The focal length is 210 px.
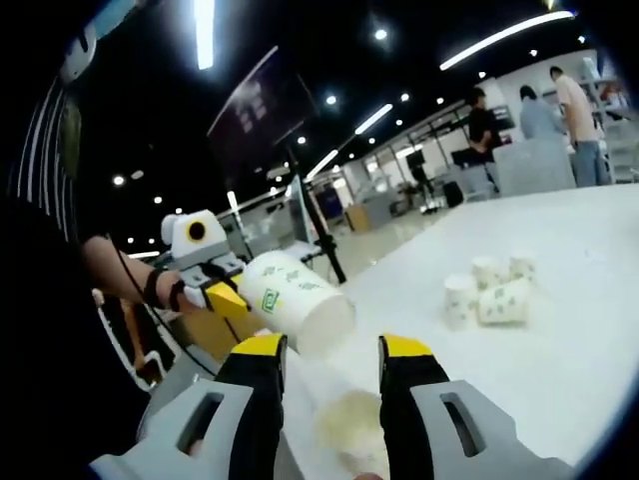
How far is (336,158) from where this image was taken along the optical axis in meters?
5.177

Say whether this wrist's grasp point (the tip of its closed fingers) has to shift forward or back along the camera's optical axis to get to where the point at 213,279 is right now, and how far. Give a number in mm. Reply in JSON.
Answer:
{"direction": "forward", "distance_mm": 73}

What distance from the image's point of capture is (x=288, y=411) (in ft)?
0.866

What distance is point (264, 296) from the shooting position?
0.154 m

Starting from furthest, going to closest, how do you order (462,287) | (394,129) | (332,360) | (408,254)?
(394,129)
(408,254)
(332,360)
(462,287)

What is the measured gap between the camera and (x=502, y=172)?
2.572 feet

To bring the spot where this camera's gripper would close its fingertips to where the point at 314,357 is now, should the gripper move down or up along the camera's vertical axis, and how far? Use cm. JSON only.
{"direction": "down", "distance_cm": 3.3}

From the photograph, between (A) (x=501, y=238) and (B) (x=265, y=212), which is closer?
(A) (x=501, y=238)

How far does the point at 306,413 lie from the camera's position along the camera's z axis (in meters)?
0.252

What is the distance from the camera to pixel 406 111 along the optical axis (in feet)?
14.946

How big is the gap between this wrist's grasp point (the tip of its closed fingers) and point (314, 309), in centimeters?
2.6

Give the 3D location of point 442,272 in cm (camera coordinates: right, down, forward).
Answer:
(30.0, 7.8, 50.5)

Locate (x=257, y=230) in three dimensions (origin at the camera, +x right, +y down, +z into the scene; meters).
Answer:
(-1.963, -0.342, 5.461)

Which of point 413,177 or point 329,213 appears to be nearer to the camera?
point 413,177

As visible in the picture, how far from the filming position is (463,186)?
3.327 metres

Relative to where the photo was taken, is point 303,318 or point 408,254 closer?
point 303,318

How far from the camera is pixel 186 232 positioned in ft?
0.733

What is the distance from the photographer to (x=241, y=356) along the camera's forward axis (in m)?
0.075

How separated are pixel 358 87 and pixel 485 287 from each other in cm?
398.6

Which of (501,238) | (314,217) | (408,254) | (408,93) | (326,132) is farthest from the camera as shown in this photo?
(326,132)

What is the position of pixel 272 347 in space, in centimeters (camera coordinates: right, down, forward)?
(-2.7, 4.8, 8.7)

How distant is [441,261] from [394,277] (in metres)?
0.152

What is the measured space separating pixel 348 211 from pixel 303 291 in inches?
207.16

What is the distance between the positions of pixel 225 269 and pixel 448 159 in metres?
5.492

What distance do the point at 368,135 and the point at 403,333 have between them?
5.753 m

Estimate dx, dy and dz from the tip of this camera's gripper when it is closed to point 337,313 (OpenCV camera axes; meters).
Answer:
(-0.006, -0.005, 0.019)

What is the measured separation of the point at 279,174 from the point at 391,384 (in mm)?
5831
